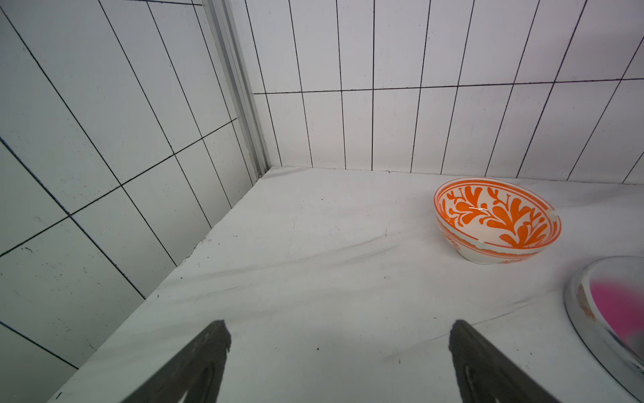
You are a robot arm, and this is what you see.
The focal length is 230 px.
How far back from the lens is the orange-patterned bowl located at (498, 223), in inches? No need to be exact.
11 inches.

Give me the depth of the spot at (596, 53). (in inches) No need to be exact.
12 inches.

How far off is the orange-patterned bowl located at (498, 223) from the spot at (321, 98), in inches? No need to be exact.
13 inches.

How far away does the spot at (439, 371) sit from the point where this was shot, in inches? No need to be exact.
7 inches.

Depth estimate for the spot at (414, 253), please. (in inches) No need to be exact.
11 inches.

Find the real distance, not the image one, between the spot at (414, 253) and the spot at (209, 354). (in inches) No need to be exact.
9 inches.

